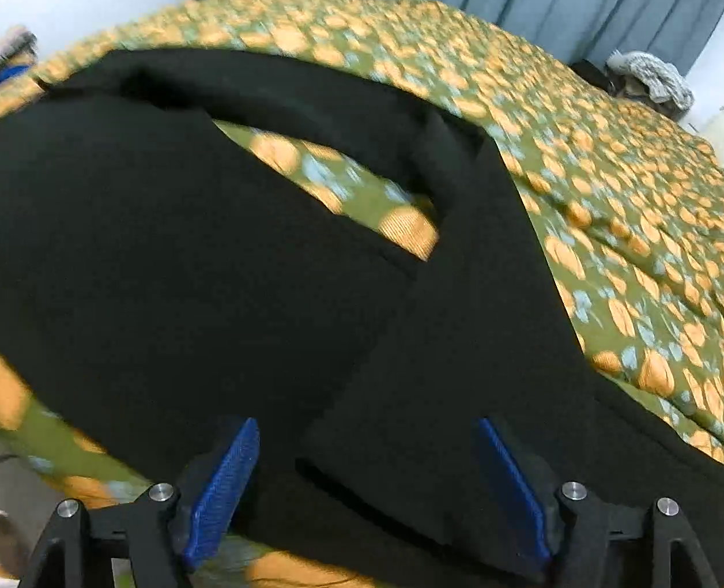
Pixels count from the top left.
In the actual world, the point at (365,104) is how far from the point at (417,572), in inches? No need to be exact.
approx. 14 in

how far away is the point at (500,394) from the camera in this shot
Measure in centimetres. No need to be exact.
approx. 14 cm

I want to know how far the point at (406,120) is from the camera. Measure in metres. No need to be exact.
approx. 0.31 m

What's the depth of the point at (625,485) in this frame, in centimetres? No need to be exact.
approx. 14 cm

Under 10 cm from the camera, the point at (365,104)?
nope

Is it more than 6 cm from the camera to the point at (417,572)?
yep

